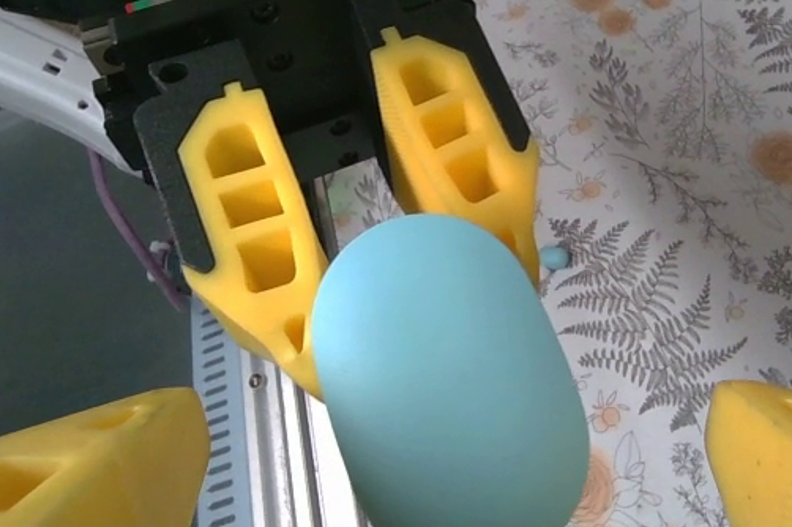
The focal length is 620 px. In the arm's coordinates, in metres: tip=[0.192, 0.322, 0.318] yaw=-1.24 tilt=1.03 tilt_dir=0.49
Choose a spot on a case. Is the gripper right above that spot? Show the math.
Case: at (448, 409)
Where the gripper would land: (458, 414)
Error right in the picture ≈ -0.001 m
Error up in the picture ≈ 0.000 m
Picture right, in the arm's axes = (cos(yaw), sin(yaw)) = (cos(-1.24), sin(-1.24)) = (0.325, -0.946)
Picture up, in the arm's axes = (-sin(yaw), cos(yaw)) = (0.946, 0.325)
Move = error right · picture right + error up · picture up = -0.001 · (0.325, -0.946) + 0.000 · (0.946, 0.325) = (0.000, 0.001) m
Goal = tip + move = (0.192, 0.322) + (0.000, 0.001) = (0.192, 0.323) m
Length of the move = √(0.000² + 0.001²) = 0.001 m
Lined up (within 0.02 m)? 0.001 < 0.02, so yes
